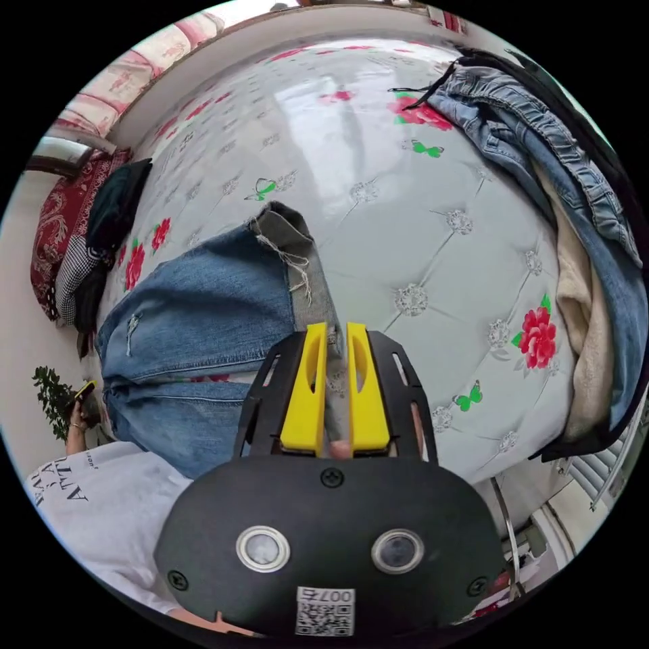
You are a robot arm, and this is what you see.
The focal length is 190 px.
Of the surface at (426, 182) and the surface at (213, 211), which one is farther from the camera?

The surface at (213, 211)

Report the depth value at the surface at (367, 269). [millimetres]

~273 millimeters

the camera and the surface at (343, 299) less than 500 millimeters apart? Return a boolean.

True

